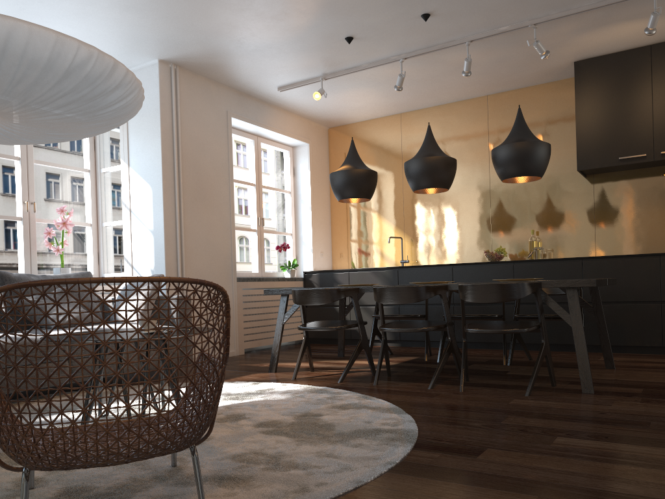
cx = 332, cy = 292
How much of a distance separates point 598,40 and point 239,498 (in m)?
5.09

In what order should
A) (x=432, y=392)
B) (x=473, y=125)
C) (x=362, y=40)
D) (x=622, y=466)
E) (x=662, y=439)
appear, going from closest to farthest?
(x=622, y=466) → (x=662, y=439) → (x=432, y=392) → (x=362, y=40) → (x=473, y=125)

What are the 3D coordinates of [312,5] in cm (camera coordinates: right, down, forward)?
(-15, -215, 430)

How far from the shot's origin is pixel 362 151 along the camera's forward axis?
7.34 metres

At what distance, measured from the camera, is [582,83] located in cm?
550

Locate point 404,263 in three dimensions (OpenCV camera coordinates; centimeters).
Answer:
(88, -36, 706)

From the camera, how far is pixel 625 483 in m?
1.89

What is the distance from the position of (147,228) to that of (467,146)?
3.67 m

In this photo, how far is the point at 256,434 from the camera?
2648 mm

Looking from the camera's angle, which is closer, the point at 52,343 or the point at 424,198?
the point at 52,343

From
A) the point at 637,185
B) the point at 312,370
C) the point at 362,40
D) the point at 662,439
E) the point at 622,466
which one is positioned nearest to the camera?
the point at 622,466

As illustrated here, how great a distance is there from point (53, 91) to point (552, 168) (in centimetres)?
518

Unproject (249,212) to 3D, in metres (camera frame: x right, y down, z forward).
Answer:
(-7.49, -7.17, 51.56)

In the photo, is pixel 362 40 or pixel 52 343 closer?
pixel 52 343

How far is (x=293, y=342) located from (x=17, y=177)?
97.9 ft

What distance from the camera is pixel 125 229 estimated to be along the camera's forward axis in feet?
18.0

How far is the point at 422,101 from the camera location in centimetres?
662

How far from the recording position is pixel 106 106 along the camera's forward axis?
2535mm

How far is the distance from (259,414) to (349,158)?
8.42 ft

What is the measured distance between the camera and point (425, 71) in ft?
18.7

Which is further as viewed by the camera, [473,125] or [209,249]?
[473,125]

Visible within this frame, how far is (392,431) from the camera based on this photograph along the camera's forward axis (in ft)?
8.59

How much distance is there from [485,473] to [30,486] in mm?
1576
